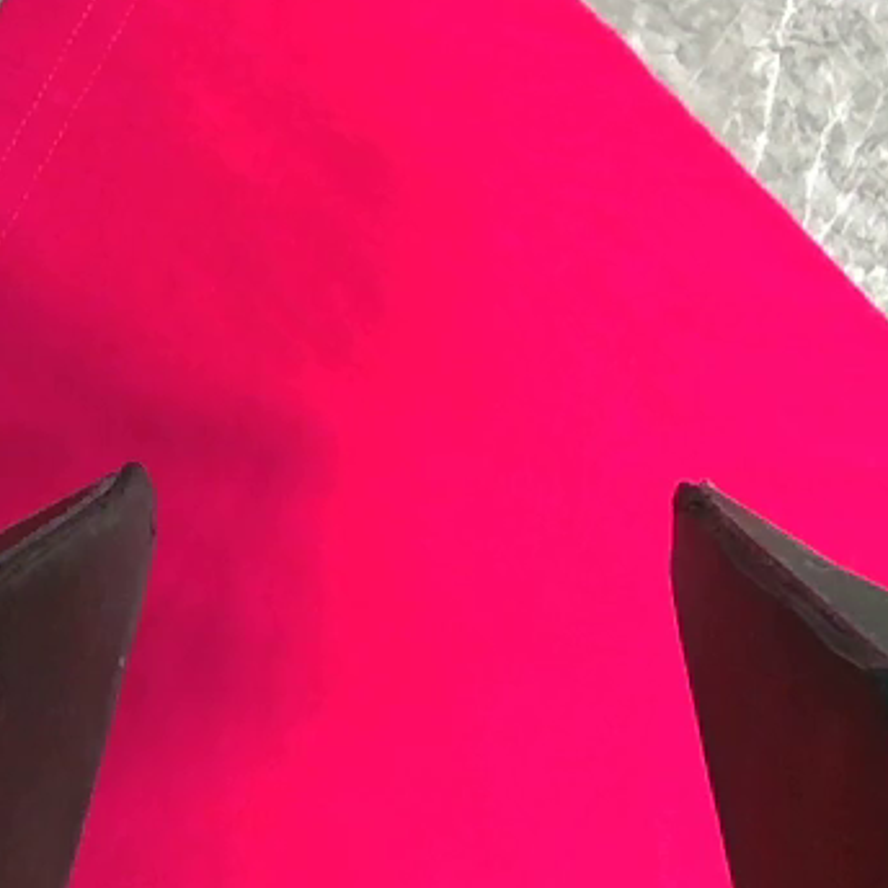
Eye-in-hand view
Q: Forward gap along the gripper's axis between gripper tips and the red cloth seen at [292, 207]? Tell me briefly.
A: I'd say 10.1 cm.
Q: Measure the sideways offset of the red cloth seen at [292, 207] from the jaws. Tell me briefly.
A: 3.2 cm to the left or so.
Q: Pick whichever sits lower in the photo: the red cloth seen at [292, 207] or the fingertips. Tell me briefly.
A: In the photo, the fingertips appear lower than the red cloth seen at [292, 207].
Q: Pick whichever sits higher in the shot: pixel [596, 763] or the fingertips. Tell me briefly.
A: In the shot, the fingertips appear higher than pixel [596, 763].
